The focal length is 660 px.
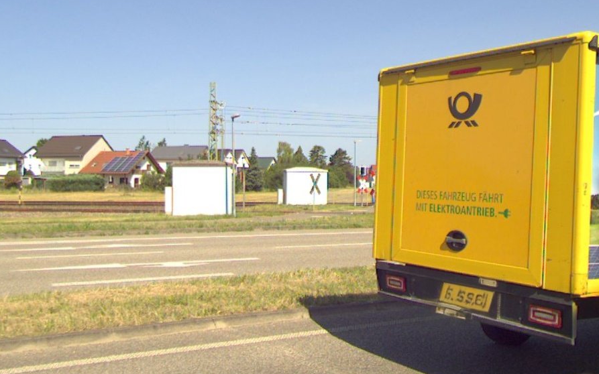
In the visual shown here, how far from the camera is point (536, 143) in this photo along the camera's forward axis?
378cm

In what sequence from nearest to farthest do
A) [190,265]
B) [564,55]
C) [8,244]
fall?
[564,55]
[190,265]
[8,244]

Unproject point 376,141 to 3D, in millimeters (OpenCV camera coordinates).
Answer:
(416, -238, 3636)

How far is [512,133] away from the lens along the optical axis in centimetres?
365

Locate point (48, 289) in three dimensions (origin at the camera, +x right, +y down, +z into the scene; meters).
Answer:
(-3.18, 1.25, 8.20)

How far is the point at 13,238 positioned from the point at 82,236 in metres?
1.76

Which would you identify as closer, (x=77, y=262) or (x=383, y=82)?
(x=383, y=82)

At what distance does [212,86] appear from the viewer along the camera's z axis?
153 feet

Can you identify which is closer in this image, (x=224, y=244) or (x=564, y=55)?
(x=564, y=55)

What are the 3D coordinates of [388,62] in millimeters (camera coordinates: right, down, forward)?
(477, -646, 3589)

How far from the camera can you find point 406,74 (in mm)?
3530

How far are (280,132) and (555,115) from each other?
1.67 metres

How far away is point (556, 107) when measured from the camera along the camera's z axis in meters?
3.83

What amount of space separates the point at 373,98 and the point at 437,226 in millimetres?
804

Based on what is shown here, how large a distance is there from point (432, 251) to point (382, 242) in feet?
1.10

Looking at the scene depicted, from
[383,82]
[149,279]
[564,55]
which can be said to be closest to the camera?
[383,82]

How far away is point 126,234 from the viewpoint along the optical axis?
18313mm

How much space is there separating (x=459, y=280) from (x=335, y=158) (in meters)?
1.01

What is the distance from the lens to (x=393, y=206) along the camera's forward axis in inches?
140

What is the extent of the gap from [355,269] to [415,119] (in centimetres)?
91

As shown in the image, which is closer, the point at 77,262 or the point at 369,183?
the point at 369,183

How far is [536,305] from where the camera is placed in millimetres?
4267

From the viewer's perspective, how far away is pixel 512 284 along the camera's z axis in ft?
12.0
